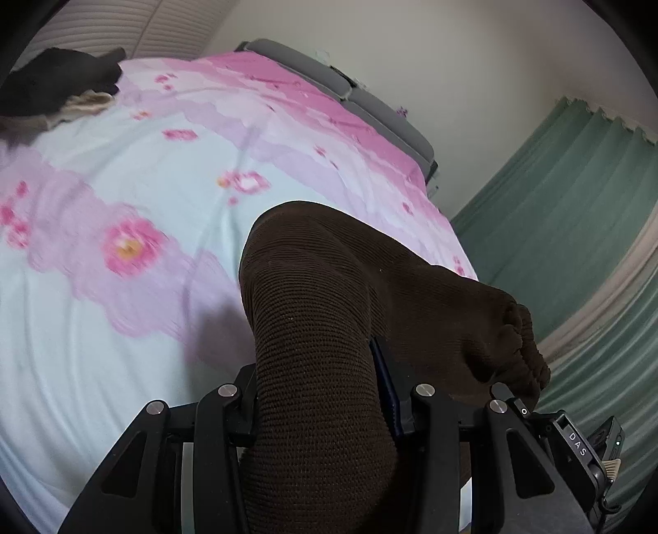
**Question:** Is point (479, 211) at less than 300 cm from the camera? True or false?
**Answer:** true

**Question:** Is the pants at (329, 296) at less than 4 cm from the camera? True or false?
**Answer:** false

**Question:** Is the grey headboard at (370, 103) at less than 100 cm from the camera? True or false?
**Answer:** false

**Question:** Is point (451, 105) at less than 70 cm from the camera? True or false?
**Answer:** false

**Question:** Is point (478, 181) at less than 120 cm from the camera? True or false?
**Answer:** false

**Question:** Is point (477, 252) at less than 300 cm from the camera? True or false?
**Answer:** true

